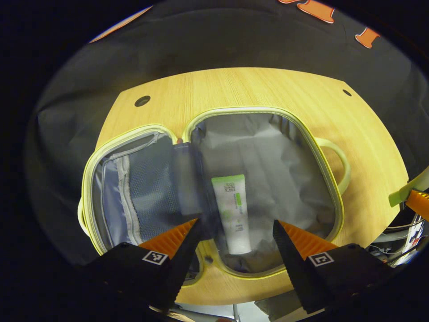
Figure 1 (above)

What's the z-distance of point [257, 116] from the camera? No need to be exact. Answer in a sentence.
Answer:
Measured from the camera, point [257, 116] is 26cm away.
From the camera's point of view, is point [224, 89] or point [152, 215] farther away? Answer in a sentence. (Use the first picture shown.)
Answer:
Of point [152, 215] and point [224, 89], the more remote from the camera is point [224, 89].
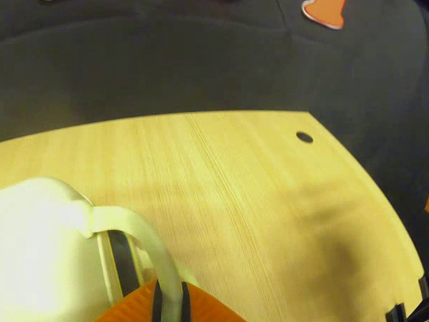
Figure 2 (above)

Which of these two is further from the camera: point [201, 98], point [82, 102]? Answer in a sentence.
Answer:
Of point [201, 98] and point [82, 102], the one sitting further away is point [201, 98].
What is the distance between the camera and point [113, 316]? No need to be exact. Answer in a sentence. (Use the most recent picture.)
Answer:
From the lens, point [113, 316] is about 7cm away.
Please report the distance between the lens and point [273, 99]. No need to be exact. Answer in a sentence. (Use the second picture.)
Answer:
In camera coordinates, point [273, 99] has a depth of 62cm.
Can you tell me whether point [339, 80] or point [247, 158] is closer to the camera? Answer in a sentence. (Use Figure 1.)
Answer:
Out of point [339, 80] and point [247, 158], closest to the camera is point [247, 158].
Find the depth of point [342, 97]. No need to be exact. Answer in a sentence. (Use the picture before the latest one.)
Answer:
Point [342, 97] lies at roughly 38cm from the camera.
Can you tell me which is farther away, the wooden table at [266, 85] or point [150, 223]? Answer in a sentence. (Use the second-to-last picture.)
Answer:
Comparing how far the wooden table at [266, 85] and point [150, 223] are from the camera, the farther is the wooden table at [266, 85].
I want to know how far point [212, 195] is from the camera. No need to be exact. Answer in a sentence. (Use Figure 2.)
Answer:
The camera depth at point [212, 195] is 32cm.
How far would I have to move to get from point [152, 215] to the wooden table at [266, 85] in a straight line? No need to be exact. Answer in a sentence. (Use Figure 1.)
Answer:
From point [152, 215] to the wooden table at [266, 85] it is 52cm.
